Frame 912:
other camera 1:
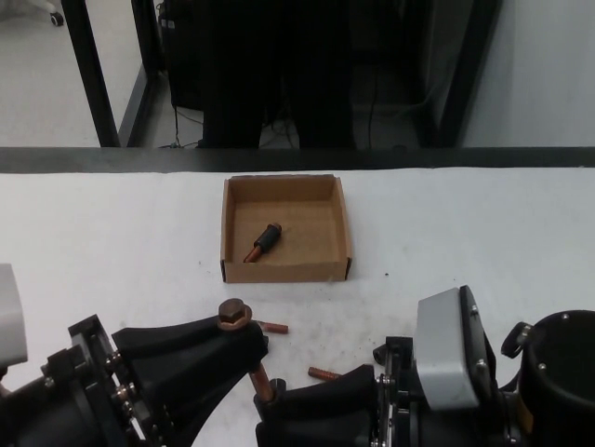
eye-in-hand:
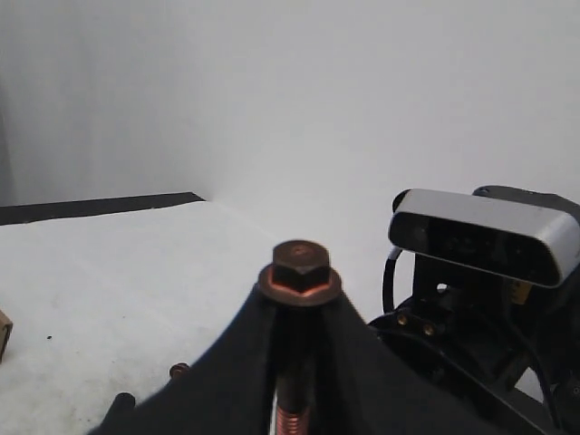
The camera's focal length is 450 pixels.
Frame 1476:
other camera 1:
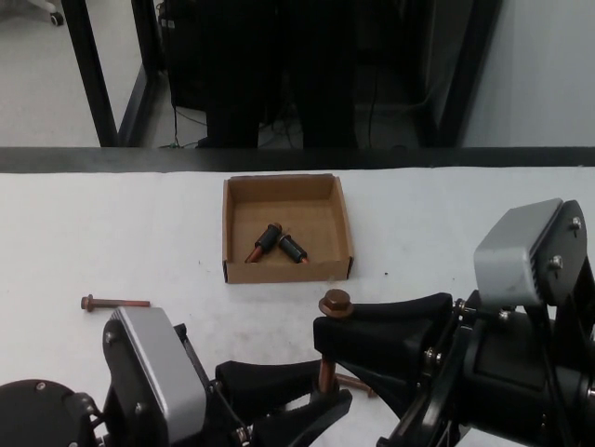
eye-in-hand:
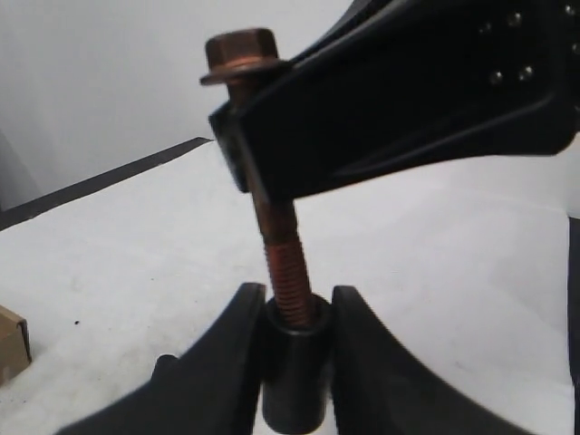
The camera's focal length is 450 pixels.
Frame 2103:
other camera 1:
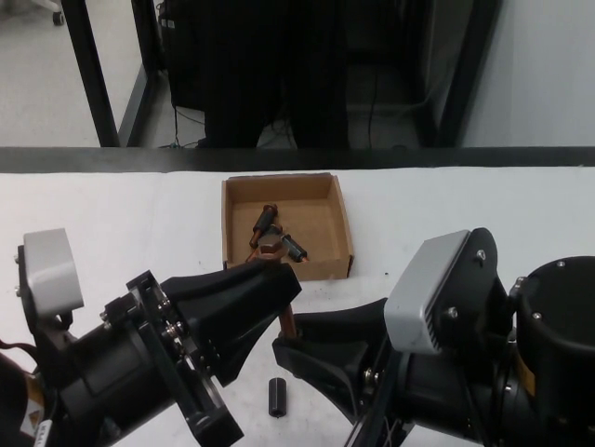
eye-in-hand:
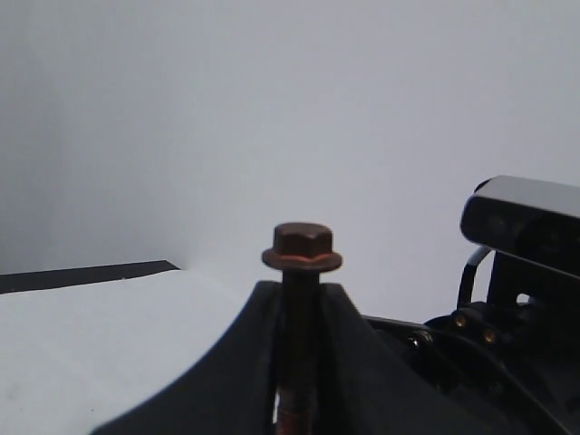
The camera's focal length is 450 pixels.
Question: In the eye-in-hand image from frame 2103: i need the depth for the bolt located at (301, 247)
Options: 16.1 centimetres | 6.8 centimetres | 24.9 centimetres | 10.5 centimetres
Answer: 10.5 centimetres

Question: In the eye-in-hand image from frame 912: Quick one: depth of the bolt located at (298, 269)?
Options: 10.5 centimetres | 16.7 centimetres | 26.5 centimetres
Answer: 10.5 centimetres

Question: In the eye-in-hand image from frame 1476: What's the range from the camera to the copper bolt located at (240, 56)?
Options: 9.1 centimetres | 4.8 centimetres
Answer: 9.1 centimetres

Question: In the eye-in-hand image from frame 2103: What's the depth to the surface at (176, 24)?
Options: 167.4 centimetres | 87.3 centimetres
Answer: 87.3 centimetres

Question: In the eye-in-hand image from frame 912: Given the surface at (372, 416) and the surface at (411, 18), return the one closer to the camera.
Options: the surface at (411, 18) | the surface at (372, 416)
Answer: the surface at (372, 416)

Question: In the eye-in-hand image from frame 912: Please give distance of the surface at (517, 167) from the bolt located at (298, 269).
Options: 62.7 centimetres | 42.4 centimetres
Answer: 62.7 centimetres

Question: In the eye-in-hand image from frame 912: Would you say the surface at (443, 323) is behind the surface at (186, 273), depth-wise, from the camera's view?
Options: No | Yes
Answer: No

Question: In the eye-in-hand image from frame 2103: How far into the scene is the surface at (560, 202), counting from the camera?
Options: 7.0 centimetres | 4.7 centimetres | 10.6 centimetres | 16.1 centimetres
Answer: 16.1 centimetres

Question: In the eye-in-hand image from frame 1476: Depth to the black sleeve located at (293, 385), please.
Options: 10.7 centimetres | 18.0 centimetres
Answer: 10.7 centimetres

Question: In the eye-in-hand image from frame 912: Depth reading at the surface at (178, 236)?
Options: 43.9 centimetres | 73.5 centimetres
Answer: 73.5 centimetres

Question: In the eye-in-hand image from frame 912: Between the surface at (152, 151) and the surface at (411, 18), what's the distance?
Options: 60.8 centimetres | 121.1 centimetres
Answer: 60.8 centimetres

